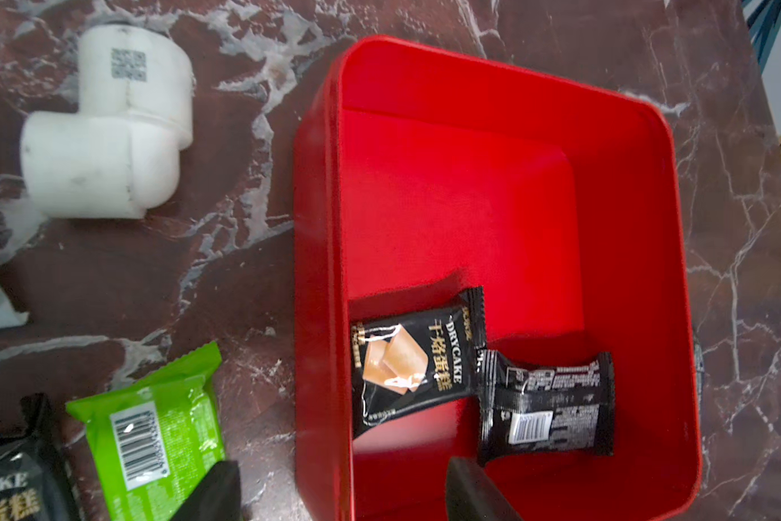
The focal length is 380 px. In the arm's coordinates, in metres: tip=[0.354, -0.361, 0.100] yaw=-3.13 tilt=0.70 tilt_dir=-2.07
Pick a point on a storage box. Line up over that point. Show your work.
Storage box: pixel (477, 185)
Where the gripper would land: (272, 402)
Gap right in the picture ≈ 0.113 m
Gap up in the picture ≈ 0.104 m
Picture right, in the arm's axes = (cos(yaw), sin(yaw)) = (cos(-3.13), sin(-3.13)) = (-1.000, -0.012)
Picture up, in the arm's axes = (-sin(yaw), cos(yaw)) = (0.012, -1.000)
Move = gap right × picture right + gap up × picture up = 0.113 × (-1.000, -0.012) + 0.104 × (0.012, -1.000) = (-0.112, -0.105) m
Target = tip + move = (0.354, -0.361) + (-0.112, -0.105) = (0.242, -0.466) m
Distance to move = √((-0.112)² + (-0.105)²) = 0.154 m
Lined up to begin with (within 0.02 m)? 0.154 ≥ 0.02, so no
